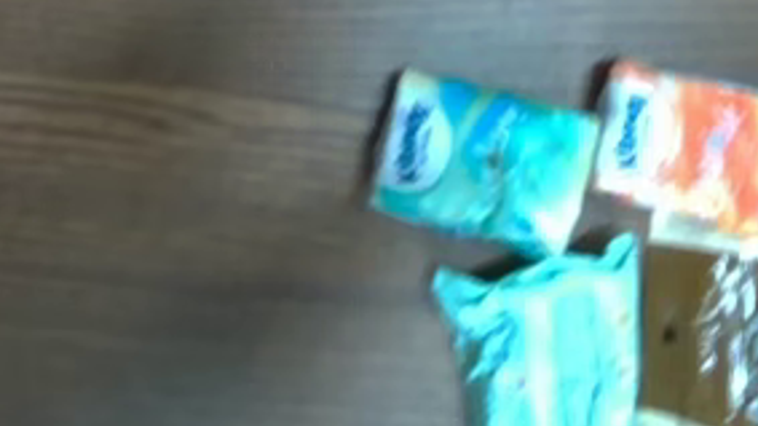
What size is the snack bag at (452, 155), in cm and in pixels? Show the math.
Physical size: about 7.4 cm
Edges: (383, 137), (582, 189)
Size in pixels = sqrt((582 - 383)^2 + (189 - 137)^2) = 206 px
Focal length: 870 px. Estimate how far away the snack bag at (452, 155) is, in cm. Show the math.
Distance = focal length * physical size / size in pixels = 870 * 7.4 / 206 = 31.3 cm
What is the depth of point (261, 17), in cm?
33.5
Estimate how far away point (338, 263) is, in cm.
34.2
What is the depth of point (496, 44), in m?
0.344
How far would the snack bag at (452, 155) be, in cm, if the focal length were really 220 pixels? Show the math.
Distance = focal length * physical size / size in pixels = 220 * 7.4 / 206 = 7.9 cm
